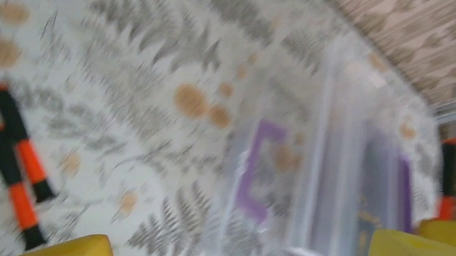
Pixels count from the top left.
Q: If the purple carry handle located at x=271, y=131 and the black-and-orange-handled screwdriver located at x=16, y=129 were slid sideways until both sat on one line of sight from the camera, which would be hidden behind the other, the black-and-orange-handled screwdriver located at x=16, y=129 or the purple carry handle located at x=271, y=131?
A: the purple carry handle
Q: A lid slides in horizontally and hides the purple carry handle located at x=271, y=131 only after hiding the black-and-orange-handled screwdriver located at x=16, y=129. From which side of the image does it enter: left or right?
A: left
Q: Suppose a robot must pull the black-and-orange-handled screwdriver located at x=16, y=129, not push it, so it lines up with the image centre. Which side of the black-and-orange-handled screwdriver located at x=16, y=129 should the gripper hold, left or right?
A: right
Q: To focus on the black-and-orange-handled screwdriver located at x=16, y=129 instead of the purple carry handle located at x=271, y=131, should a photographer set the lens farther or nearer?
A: nearer
